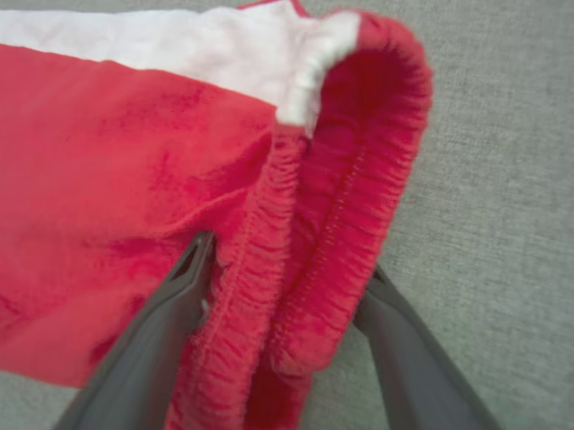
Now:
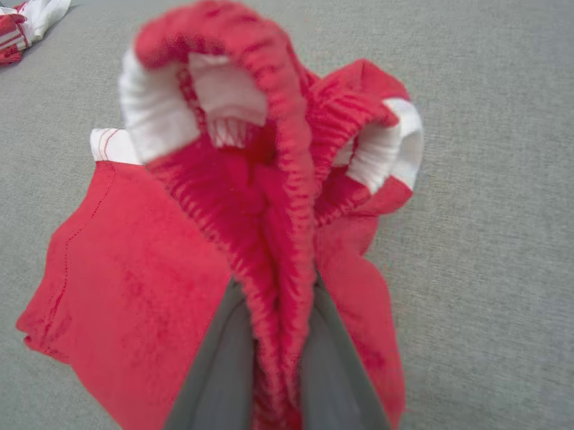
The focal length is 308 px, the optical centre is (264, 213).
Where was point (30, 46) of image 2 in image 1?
out of view
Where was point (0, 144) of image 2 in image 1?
out of view
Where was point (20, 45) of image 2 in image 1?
out of view
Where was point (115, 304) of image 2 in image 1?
[111, 187]
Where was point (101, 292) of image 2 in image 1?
[92, 174]
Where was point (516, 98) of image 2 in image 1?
out of view
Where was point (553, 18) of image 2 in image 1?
out of view
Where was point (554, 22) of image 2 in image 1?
out of view
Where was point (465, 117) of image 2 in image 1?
out of view
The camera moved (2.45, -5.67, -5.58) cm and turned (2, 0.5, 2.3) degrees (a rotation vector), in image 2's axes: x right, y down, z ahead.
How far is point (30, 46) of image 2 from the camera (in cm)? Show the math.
Same point in image 1: out of view, so can't triangulate
Depth ≈ 38.6 cm
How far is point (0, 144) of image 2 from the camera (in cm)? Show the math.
Same point in image 1: out of view, so can't triangulate
Depth ≈ 30.5 cm
